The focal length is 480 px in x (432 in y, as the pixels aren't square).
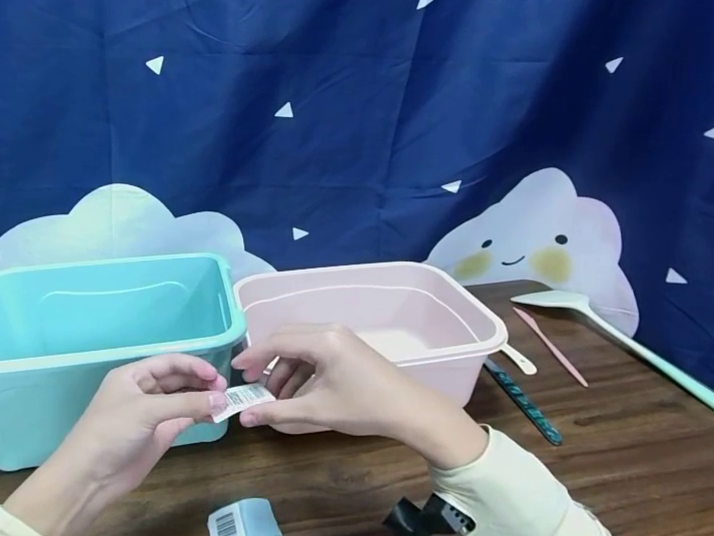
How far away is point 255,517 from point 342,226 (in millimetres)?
431

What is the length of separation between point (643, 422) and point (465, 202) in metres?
0.351

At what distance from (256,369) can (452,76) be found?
19.02 inches

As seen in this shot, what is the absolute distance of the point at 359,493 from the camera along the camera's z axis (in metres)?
0.484

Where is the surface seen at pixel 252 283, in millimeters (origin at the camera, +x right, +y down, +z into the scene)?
(-131, 22, 591)

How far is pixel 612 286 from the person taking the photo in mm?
794

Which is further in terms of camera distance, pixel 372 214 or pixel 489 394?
pixel 372 214

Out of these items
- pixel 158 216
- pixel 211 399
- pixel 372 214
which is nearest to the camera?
pixel 211 399

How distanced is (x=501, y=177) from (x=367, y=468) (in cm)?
47.0

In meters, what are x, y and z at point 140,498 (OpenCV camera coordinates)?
(-0.201, 0.239, 0.438)

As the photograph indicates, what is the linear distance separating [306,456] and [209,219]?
363 mm

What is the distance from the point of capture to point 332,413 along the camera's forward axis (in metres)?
0.334

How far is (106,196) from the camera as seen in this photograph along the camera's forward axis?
572 mm

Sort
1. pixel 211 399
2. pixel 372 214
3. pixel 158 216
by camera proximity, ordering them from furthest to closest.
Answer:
pixel 372 214 → pixel 158 216 → pixel 211 399

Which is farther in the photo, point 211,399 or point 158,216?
point 158,216

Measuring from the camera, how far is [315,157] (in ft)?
2.148

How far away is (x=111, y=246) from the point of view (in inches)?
23.43

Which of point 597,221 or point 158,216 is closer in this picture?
point 158,216

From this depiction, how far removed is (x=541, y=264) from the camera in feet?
2.945

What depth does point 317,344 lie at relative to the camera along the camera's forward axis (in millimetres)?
343

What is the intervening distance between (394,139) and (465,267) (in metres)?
0.302

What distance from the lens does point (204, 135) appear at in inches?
23.15

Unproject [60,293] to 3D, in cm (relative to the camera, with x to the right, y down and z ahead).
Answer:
(-37.0, 3.9, 55.3)
